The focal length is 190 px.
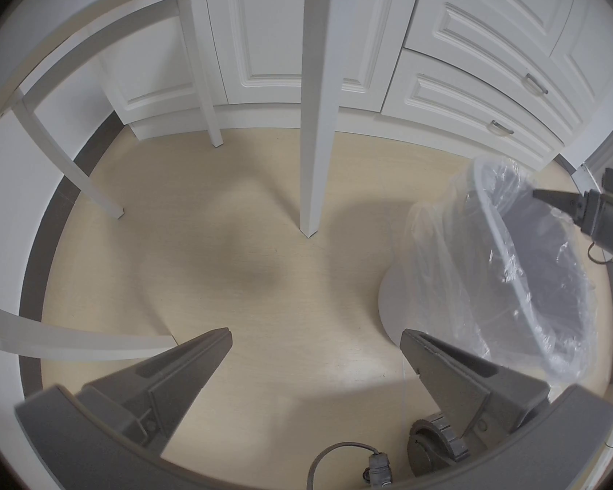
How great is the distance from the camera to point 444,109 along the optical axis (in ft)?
1.173

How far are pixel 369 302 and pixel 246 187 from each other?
13.64 inches

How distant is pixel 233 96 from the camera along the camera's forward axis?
384 millimetres

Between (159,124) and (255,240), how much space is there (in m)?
0.534

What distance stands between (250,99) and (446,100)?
508 mm

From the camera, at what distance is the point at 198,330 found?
0.932 feet

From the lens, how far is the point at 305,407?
24.4 centimetres

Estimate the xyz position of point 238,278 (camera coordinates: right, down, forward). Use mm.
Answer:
(-121, 59, 323)

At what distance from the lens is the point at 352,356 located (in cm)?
27.7

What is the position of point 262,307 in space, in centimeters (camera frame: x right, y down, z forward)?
(-7.4, 10.5, 30.5)

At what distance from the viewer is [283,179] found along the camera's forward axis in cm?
41.3

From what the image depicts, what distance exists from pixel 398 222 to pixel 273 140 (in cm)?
38.4

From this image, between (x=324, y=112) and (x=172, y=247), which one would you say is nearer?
(x=324, y=112)

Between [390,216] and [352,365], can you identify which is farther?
[390,216]

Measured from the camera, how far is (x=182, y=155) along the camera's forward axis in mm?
445

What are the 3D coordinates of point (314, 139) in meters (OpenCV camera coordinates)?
(0.007, -0.098, 0.161)

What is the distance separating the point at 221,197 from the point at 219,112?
0.901 ft

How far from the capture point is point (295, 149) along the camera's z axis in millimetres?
454

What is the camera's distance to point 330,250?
349mm

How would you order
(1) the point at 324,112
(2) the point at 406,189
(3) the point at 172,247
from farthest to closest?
1. (2) the point at 406,189
2. (3) the point at 172,247
3. (1) the point at 324,112

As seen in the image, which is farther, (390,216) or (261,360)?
(390,216)

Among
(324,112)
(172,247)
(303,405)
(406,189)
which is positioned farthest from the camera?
(406,189)

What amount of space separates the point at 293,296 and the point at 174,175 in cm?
43.2
